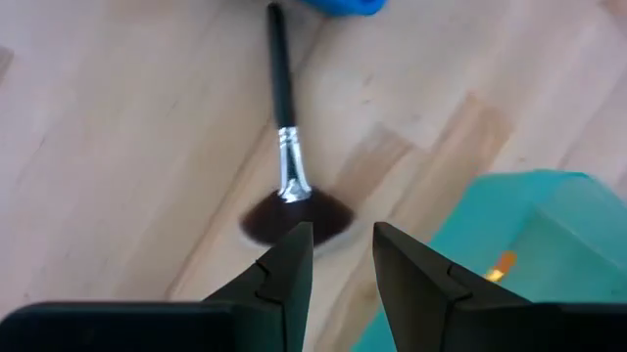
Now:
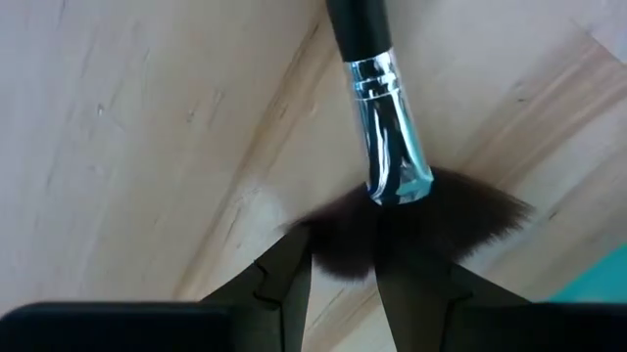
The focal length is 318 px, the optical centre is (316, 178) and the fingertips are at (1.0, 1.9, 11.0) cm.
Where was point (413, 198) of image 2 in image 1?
[298, 198]
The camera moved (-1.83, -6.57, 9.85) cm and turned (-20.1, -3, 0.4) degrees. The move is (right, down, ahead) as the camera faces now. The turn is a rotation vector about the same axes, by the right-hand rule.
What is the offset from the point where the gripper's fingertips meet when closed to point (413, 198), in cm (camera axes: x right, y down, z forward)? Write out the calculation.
In image 1: (298, 198)
Lens distortion: small
With the camera's turn undone = (298, 198) rotated by (20.1, 3, -0.4) degrees = (314, 84)
Disparity in y = 84 - 198 = -114 px
Pixels from centre = 84 - 178 = -94 px
Depth = (focal length · move down - pixels from centre · move ahead) / disparity = (318 · (-6.57) - (-94) · 9.85) / (-114) = (-2089.26 - (-925.9)) / (-114) = -1163.36 / (-114) = 10.2 cm
Right of the camera = (x - centre x) · depth / focal length = (413 - 316) · 10.2 / 318 = 3.1 cm
Down from the camera = (y - centre y) · depth / focal length = (198 - 178) · 10.2 / 318 = 0.6 cm
Offset = (right, down, depth) - fingertips = (3.1, 0.6, 10.2) - (1.0, 1.9, 11.0) = (2.1, -1.3, -0.8) cm
Between the fingers? maybe
